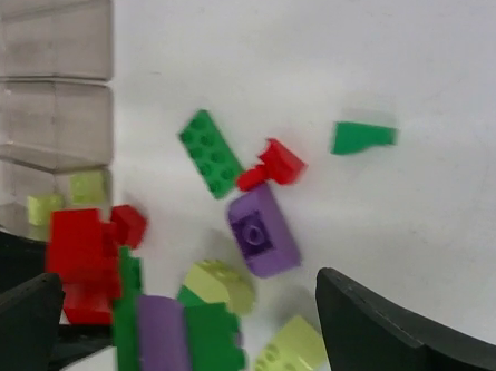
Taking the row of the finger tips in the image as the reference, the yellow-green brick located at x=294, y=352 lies below it.
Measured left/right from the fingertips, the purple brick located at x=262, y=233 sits 4.5 cm right.
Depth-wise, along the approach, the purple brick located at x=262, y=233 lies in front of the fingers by 10.5 cm.
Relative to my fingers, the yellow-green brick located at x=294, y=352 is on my right.
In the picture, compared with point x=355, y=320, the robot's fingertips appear higher.
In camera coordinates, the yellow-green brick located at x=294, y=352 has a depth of 27.9 cm.
